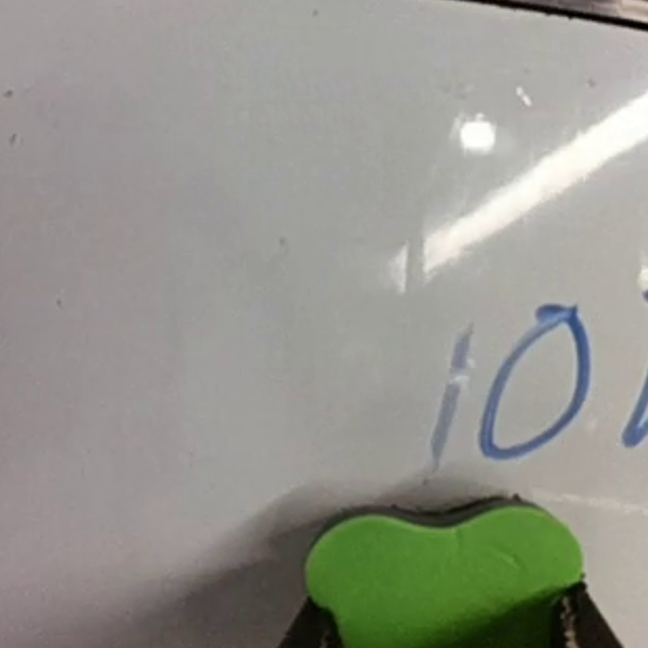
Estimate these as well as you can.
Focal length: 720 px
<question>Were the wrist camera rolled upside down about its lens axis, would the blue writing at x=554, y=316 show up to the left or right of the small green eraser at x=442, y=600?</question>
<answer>left</answer>
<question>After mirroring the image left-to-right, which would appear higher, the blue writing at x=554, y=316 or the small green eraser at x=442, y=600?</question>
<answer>the blue writing</answer>
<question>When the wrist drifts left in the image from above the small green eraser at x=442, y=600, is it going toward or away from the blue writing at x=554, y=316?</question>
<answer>away from</answer>
